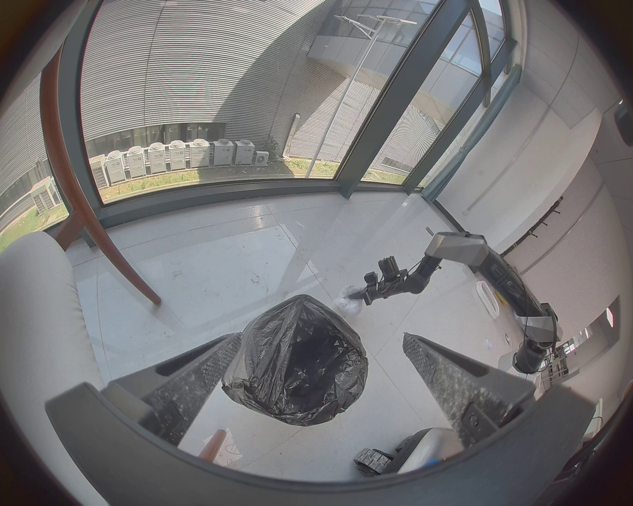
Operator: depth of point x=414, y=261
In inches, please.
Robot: 45.3 in.
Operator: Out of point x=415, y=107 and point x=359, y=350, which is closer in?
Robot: Point x=359, y=350.
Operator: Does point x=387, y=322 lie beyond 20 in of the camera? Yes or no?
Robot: Yes.
